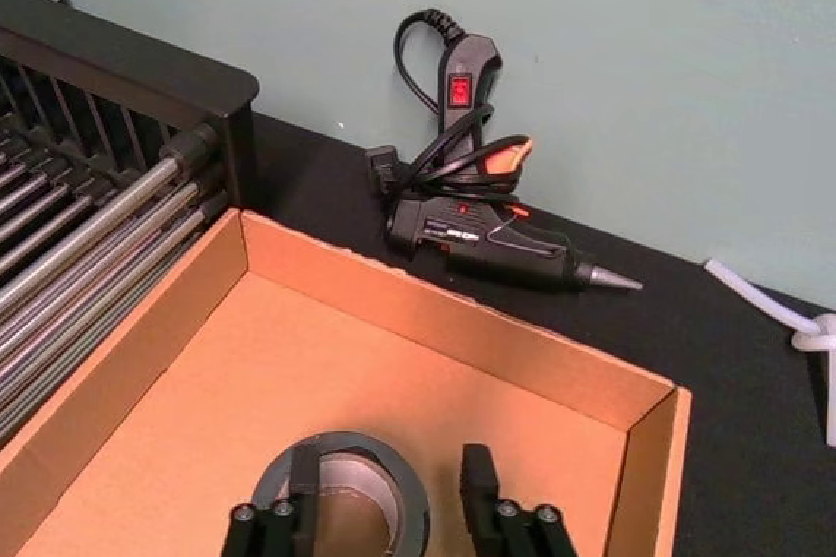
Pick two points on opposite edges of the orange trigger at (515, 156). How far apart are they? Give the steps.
True span ≈ 2.3 cm
Edge pixels: (487, 169), (531, 150)
Span in the image = √((531 − 487)² + (169 − 150)²) = 48 px
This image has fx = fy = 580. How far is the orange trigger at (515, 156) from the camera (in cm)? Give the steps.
Distance from the camera = focal length × true span ÷ span in the image = 580 × 2.3 ÷ 48 = 27.8 cm
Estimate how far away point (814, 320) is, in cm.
27.0
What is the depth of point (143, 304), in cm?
22.3
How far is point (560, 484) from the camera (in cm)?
22.5
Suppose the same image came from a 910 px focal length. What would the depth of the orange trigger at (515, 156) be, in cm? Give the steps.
Distance from the camera = focal length × true span ÷ span in the image = 910 × 2.3 ÷ 48 = 43.6 cm
